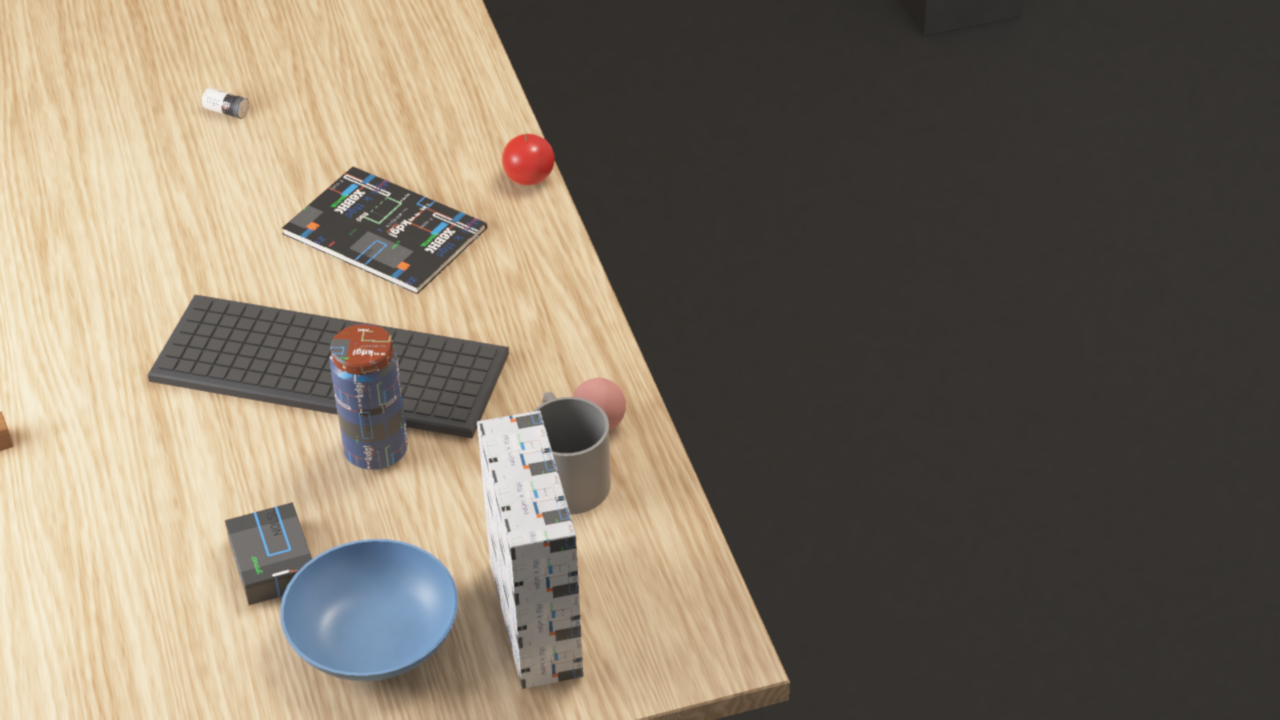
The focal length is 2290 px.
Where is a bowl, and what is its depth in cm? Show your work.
Location: (369, 609)
Edge pixels: (280, 610), (456, 610)
Size in pixels = 456 - 280 = 176 px
Actual size ~ 16.4 cm
Depth = focal length * actual size / size in pixels = 2290 * 16.4 / 176 = 213.4 cm
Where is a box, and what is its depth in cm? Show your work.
Location: (267, 550)
Edge pixels: (236, 563), (305, 542)
Size in pixels = sqrt((305 - 236)**2 + (563 - 542)**2) = 72 px
Actual size ~ 6.8 cm
Depth = focal length * actual size / size in pixels = 2290 * 6.8 / 72 = 216.3 cm
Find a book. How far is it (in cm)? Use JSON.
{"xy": [384, 229], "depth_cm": 258.1}
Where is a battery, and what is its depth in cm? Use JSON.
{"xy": [225, 103], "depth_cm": 273.3}
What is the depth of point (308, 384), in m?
2.392
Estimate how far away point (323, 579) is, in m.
2.190
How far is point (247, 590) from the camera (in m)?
2.183
